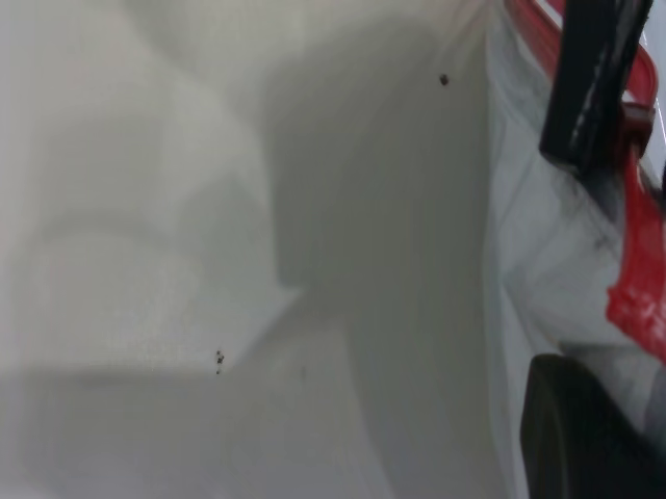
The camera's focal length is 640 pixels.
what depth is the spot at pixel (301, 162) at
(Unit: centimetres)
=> 23.4
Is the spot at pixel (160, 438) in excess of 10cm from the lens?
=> Yep.
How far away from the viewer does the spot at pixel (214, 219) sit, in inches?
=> 8.6
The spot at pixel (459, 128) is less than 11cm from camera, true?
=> Nope.
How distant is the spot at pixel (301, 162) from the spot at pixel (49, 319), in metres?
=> 0.099
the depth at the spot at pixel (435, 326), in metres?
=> 0.237
